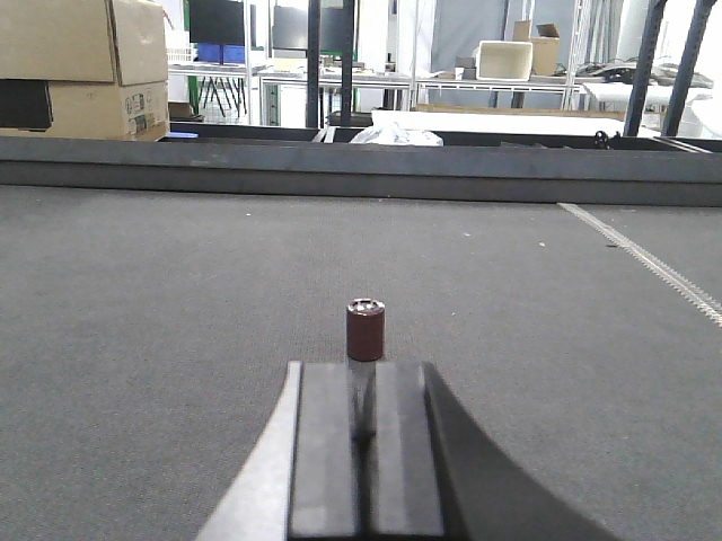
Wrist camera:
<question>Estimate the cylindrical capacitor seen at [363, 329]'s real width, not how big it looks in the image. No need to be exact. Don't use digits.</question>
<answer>three centimetres</answer>
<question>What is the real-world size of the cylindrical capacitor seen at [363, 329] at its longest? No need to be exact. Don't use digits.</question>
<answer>five centimetres</answer>
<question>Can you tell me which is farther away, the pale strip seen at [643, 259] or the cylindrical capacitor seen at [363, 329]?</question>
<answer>the pale strip</answer>
